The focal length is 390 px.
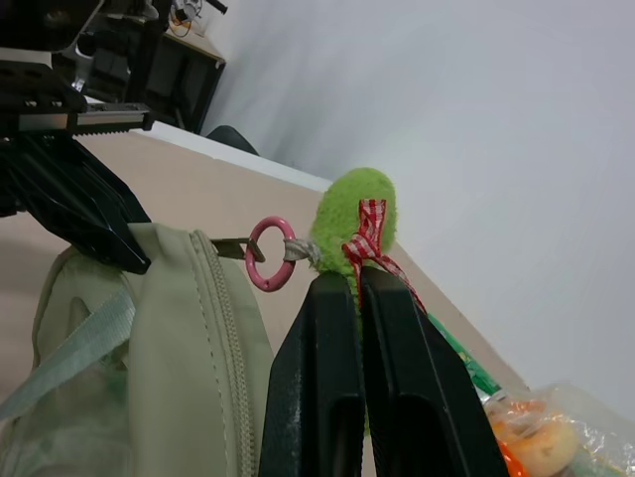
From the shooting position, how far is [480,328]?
64.5 centimetres

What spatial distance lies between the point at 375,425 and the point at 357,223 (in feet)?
0.155

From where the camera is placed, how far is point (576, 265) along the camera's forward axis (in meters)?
0.550

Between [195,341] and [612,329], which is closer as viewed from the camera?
[195,341]

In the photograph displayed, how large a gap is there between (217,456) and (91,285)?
0.082 meters

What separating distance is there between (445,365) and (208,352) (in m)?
0.071

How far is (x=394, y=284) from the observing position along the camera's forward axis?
0.265ft

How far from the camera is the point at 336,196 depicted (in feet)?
0.347

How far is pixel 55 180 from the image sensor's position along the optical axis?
141 millimetres

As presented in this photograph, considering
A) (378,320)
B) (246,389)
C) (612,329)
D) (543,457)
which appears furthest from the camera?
(612,329)

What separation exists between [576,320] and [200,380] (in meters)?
0.587

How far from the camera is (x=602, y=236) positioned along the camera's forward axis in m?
0.532

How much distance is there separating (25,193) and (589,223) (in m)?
0.642

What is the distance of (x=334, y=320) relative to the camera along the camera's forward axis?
0.231 feet

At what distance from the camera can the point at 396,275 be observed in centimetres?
8.7

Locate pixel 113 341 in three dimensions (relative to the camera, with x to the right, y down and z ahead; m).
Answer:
(-0.068, 0.035, 0.133)

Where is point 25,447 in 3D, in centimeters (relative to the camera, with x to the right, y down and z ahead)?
(-14.0, 10.2, 18.8)

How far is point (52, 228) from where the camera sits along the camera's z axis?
143mm

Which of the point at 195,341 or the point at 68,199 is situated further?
the point at 68,199

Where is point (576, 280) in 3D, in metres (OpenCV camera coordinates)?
(0.371, 0.061, 0.546)

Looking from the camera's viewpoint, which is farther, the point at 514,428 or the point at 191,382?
the point at 514,428

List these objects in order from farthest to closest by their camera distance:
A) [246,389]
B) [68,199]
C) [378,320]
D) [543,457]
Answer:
[543,457] → [68,199] → [246,389] → [378,320]

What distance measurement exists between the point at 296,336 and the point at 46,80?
0.154 meters
